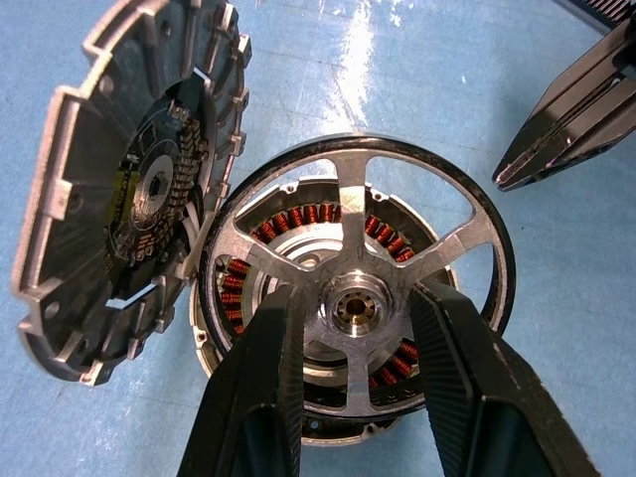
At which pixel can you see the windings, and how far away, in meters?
(298, 217), 0.132 meters

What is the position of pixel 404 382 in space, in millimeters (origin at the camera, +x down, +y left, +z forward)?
(40, -24, 110)

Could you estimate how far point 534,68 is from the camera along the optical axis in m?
0.215

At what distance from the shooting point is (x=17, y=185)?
18.7 cm

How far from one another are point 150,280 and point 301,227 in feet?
0.162

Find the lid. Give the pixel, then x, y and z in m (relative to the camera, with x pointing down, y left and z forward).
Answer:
[130,189], at (-0.012, 0.044, 0.089)

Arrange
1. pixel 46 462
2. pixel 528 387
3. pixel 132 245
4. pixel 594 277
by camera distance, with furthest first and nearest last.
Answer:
pixel 594 277 > pixel 46 462 > pixel 132 245 > pixel 528 387

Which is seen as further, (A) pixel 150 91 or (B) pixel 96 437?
(B) pixel 96 437

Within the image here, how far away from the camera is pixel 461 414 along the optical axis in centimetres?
6.4

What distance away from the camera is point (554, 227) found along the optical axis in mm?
186

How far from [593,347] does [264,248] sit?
0.521 feet

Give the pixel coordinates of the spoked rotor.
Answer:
(352, 204)

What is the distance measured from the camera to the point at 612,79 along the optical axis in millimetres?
130

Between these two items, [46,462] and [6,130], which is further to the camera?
[6,130]

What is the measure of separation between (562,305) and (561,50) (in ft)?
0.486

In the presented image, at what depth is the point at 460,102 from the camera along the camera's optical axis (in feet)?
0.677

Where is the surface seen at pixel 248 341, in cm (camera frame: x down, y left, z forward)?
(1.9, 1.3, 7.3)

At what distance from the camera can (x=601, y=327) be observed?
0.172 m

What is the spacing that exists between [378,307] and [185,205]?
6.4 centimetres

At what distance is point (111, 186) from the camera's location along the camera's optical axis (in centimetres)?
7.9
